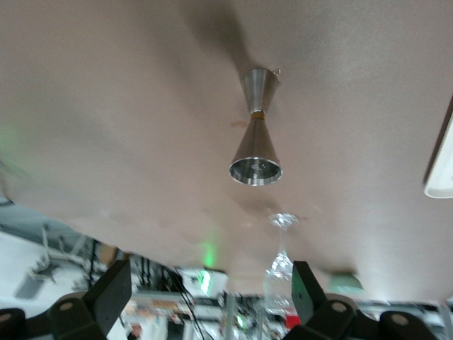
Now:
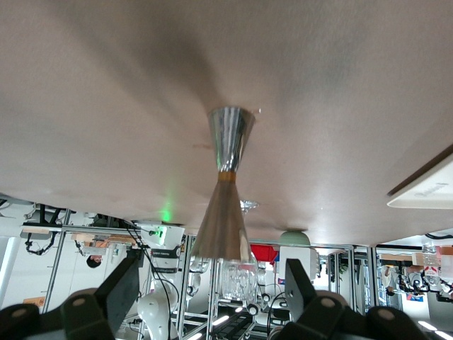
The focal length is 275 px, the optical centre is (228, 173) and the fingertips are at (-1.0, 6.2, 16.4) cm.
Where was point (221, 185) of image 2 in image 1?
[253, 122]
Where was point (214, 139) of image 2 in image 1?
[247, 95]
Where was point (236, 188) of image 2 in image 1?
[265, 126]
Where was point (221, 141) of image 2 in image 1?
[252, 93]
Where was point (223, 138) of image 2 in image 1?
[253, 91]
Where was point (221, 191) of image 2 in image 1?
[253, 127]
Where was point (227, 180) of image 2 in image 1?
[258, 118]
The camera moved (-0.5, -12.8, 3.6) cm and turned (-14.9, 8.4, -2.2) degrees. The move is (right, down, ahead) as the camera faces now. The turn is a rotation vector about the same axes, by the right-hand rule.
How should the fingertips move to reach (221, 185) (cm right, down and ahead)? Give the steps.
Match in image 1: (253, 122)
Lens distortion: small
Corrected for the turn = (253, 122) rotated by (14.9, -8.4, 2.2) degrees = (216, 43)
Disparity in y = 43 − 185 = -142 px
Pixels from centre = 43 − 173 = -130 px
Depth = (focal length × move down − pixels from centre × move ahead) / disparity = (275 × (-12.8) − (-130) × 3.6) / (-142) = (-3520 − (-468)) / (-142) = -3052 / (-142) = 21.5 cm
Right of the camera = (x − centre x) × depth / focal length = (221 − 228) × 21.5 / 275 = -0.5 cm
Down from the camera = (y − centre y) × depth / focal length = (185 − 173) × 21.5 / 275 = 0.9 cm
Offset = (right, down, depth) − fingertips = (-0.5, 0.9, 21.5) − (-1.0, 6.2, 16.4) = (0.5, -5.3, 5.1) cm
Between the fingers? no
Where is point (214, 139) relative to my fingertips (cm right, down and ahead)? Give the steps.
Match in image 1: (247, 95)
Lens distortion: small
Corrected for the turn = (247, 95) rotated by (14.9, -8.4, 2.2) degrees = (211, 10)
Disparity in y = 10 − 139 = -129 px
Pixels from centre = 10 − 173 = -163 px
Depth = (focal length × move down − pixels from centre × move ahead) / disparity = (275 × (-12.8) − (-163) × 3.6) / (-129) = (-3520 − (-586.8)) / (-129) = -2933.2 / (-129) = 22.7 cm
Right of the camera = (x − centre x) × depth / focal length = (214 − 228) × 22.7 / 275 = -1.2 cm
Down from the camera = (y − centre y) × depth / focal length = (139 − 173) × 22.7 / 275 = -2.8 cm
Offset = (right, down, depth) − fingertips = (-1.2, -2.8, 22.7) − (-1.0, 6.2, 16.4) = (-0.2, -9.0, 6.3) cm
Between the fingers? no
